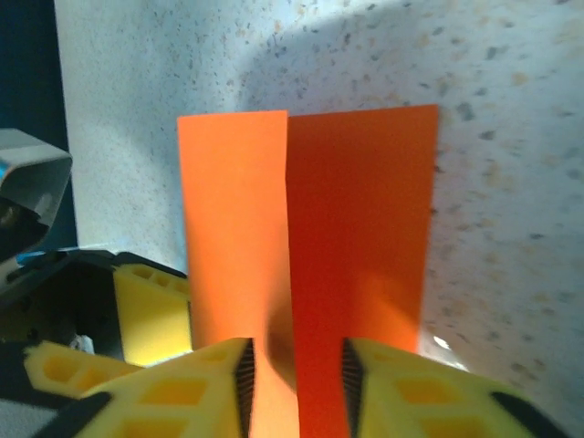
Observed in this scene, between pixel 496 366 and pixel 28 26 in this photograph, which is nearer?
pixel 496 366

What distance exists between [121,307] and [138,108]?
0.159m

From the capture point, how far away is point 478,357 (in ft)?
0.286

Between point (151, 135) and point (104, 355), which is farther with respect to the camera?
point (151, 135)

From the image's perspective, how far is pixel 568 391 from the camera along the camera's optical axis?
73 mm

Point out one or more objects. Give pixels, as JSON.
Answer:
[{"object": "paper", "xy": [356, 228]}]

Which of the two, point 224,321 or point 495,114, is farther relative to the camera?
point 224,321

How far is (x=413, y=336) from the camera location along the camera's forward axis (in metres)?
0.100

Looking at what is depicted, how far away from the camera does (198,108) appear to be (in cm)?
18.8

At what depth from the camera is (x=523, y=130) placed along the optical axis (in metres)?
0.074

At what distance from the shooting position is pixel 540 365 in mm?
77

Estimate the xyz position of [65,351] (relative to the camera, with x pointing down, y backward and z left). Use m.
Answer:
(0.044, -0.122, 0.078)

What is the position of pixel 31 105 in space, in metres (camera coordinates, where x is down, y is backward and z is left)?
(-0.187, -0.563, 0.417)

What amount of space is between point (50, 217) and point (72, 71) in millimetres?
406

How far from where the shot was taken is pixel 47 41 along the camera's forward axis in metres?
0.554

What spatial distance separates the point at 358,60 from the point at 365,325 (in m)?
0.076

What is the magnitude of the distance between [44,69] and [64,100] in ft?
0.258

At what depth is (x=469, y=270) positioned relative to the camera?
86 millimetres
